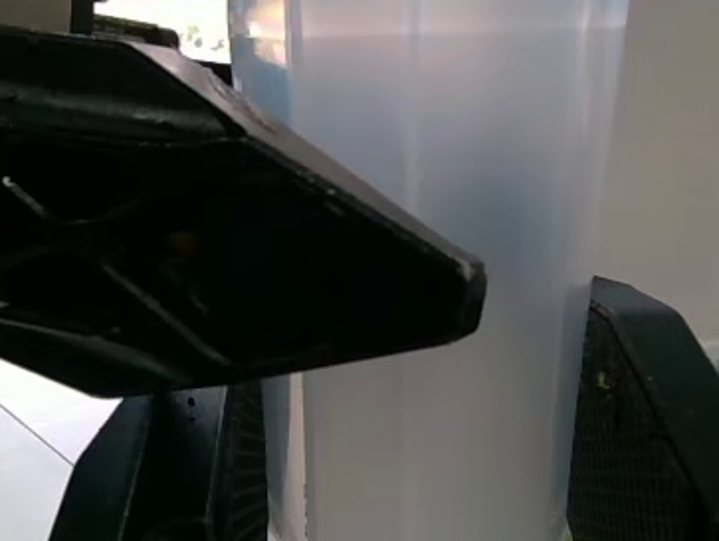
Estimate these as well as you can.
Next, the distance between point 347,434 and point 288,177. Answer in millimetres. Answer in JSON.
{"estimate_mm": 30}

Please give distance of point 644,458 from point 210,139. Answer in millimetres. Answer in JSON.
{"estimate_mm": 45}

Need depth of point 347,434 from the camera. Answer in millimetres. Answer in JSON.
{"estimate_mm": 79}

